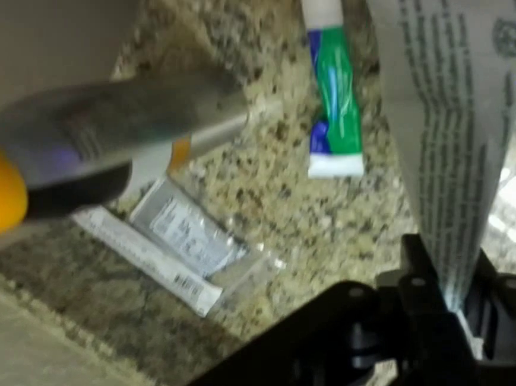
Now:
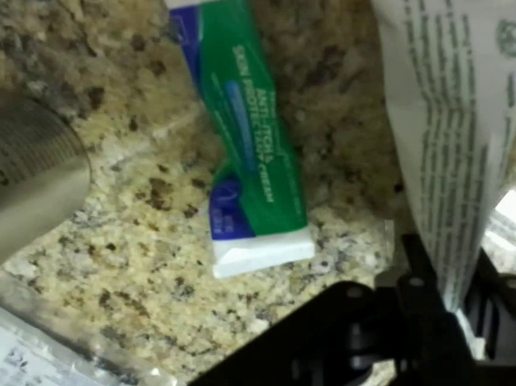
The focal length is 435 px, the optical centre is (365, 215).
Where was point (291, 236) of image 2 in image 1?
[351, 158]
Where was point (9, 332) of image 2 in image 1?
[185, 208]
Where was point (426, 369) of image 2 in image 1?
on the gripper
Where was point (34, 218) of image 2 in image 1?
[221, 133]
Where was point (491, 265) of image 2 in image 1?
on the gripper
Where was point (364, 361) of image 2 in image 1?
on the gripper
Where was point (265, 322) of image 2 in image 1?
[329, 218]
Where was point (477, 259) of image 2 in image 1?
on the gripper
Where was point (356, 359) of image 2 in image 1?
on the gripper
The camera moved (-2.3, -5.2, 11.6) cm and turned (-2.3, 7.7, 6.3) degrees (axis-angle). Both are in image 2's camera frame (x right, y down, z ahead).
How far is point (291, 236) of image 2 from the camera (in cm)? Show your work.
Same point in image 1: (351, 158)
Lens distortion: small
Without the rotation = (351, 158) rotated by (2.3, -7.7, -6.3) degrees = (284, 144)
Shift in y = 144 - 236 = -92 px
Pixels from centre = 144 - 215 = -71 px
Depth = (focal length · move down - pixels from centre · move ahead) / shift = (435 · (-5.2) - (-71) · 11.6) / (-92) = (-2262 - (-823.6)) / (-92) = -1438.4 / (-92) = 15.6 cm
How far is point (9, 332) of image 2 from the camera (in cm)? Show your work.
Same point in image 1: (185, 208)
Lens distortion: small
Without the rotation = (185, 208) rotated by (2.3, -7.7, -6.3) degrees = (111, 214)
Shift in y = 214 - 332 = -118 px
Pixels from centre = 214 - 215 = -1 px
Depth = (focal length · move down - pixels from centre · move ahead) / shift = (435 · (-5.2) - (-1) · 11.6) / (-118) = (-2262 - (-11.6)) / (-118) = -2250.4 / (-118) = 19.1 cm
